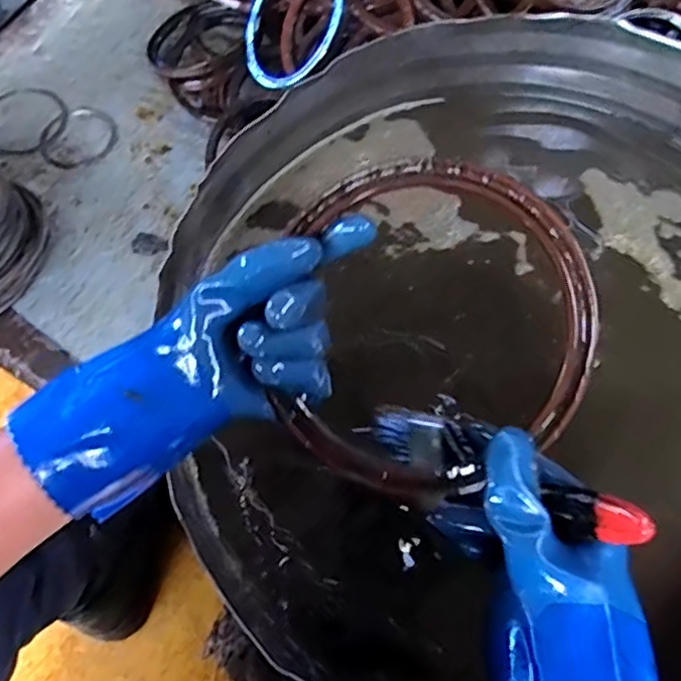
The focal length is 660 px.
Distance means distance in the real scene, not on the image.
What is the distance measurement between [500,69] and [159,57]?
0.62m

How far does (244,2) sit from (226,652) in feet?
2.97

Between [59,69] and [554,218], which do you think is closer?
[554,218]

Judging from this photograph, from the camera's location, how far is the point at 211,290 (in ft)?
1.19

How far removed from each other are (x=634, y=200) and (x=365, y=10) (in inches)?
20.29

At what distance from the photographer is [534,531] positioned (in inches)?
13.78

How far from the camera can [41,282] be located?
89.7 centimetres

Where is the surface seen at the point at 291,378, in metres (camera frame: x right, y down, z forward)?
(-0.028, 0.022, 0.381)

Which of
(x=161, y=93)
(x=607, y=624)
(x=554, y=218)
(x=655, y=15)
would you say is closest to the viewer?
(x=607, y=624)

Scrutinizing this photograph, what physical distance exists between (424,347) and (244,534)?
21.0 cm

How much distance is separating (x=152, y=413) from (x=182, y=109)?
81.3 cm

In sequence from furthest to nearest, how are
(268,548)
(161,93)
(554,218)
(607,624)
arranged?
(161,93) > (268,548) > (554,218) > (607,624)

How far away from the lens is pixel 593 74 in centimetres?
62.0

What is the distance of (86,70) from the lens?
3.561 feet

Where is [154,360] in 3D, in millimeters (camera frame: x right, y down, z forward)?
(-103, 11, 367)

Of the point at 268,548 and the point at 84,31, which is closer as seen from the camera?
the point at 268,548

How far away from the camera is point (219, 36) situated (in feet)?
3.51

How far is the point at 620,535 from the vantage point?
0.34 meters

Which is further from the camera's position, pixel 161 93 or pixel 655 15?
pixel 161 93

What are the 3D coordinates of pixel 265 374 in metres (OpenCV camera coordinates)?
(-0.042, 0.019, 0.374)

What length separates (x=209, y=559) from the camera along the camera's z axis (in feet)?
1.60

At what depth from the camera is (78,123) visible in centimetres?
102.9

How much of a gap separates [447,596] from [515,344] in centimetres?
20.9
